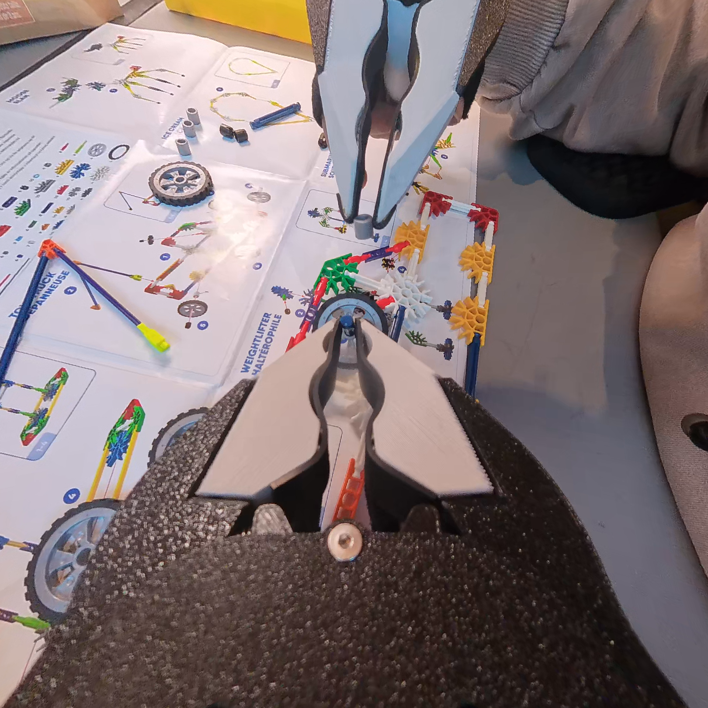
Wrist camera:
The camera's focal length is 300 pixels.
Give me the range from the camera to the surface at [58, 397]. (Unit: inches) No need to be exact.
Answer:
6
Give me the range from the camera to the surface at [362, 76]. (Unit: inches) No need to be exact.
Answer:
5
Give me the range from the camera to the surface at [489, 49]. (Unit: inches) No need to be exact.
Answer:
5
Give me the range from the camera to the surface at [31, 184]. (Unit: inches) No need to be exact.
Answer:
9
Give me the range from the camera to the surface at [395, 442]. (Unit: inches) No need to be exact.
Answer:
3
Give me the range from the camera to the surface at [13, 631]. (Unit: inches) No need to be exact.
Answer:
5
